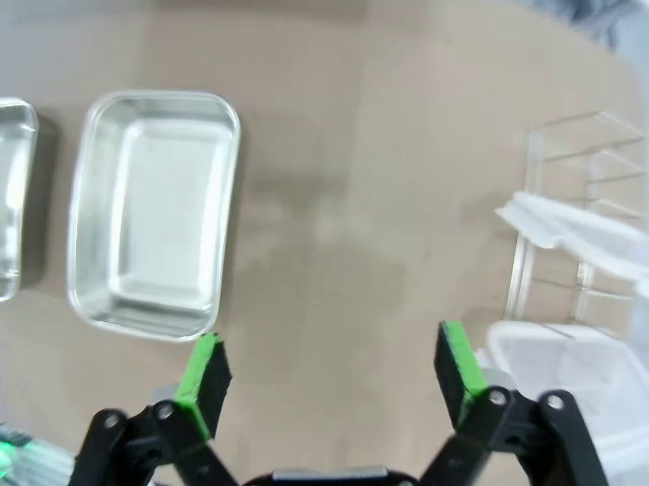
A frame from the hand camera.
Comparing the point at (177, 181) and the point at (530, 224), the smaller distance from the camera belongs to the point at (530, 224).
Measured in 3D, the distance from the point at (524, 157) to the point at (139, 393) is 44cm.
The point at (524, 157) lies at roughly 32cm from the camera.
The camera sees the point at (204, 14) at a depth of 29cm.
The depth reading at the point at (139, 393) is 31cm.
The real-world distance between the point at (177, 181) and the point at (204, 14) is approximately 16cm.
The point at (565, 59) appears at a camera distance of 31cm.
